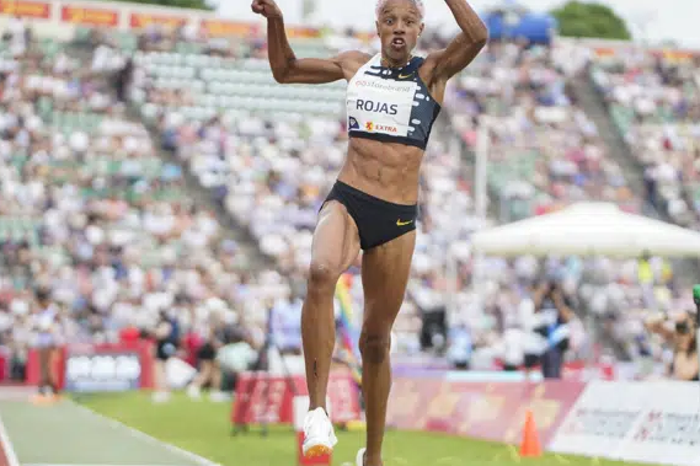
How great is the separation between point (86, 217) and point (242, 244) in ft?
12.1

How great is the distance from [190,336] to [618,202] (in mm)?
12941

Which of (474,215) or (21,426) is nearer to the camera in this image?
(21,426)

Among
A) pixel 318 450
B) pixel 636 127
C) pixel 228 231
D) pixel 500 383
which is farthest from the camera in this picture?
pixel 636 127

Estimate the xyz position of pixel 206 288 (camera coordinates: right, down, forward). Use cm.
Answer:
(-308, 118, 3238)

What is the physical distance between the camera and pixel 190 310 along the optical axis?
31.3 meters

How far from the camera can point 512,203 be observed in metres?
37.2

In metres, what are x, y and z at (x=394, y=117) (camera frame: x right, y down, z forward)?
(0.22, -0.57, 7.42)

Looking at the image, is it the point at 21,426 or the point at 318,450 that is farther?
the point at 21,426

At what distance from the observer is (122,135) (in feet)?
118

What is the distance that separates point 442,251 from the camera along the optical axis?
35.4 m

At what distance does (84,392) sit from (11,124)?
28.6 ft

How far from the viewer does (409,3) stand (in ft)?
24.3

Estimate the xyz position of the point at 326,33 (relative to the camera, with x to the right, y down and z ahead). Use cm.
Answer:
(-66, -564, 4294)

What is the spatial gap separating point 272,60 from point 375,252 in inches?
43.7

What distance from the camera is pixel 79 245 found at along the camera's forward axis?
32.2 metres

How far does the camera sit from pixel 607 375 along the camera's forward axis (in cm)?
2408

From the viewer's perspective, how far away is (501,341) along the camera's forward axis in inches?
1169

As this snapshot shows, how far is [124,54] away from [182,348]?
422 inches

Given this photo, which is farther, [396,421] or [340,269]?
[396,421]

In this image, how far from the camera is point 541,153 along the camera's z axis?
130ft

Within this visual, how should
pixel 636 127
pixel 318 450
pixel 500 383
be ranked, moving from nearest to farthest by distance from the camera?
pixel 318 450
pixel 500 383
pixel 636 127

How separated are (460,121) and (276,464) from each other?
26496 mm
